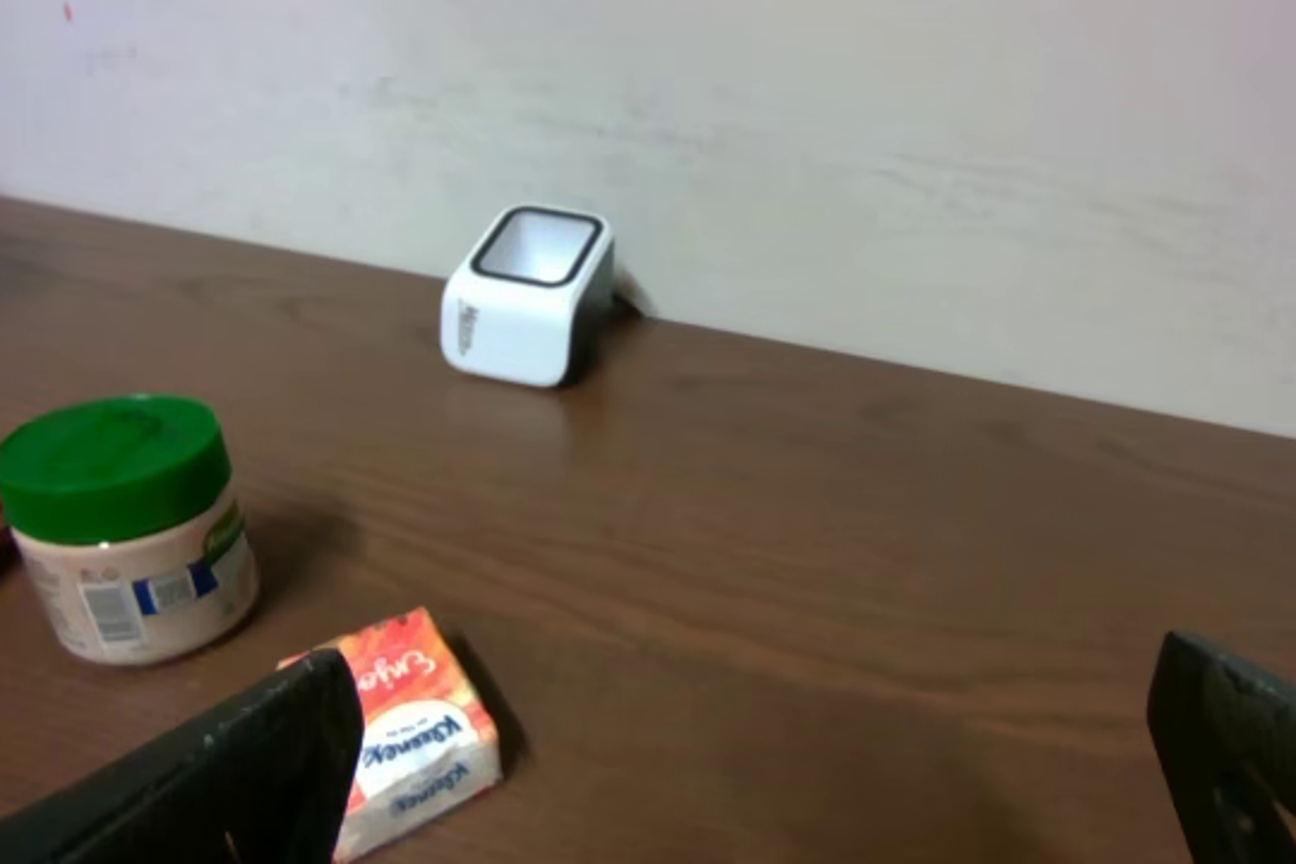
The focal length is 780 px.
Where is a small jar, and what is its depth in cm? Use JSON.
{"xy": [114, 471], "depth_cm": 25.5}
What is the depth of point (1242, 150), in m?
0.50
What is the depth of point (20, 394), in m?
0.43
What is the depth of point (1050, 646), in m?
0.35
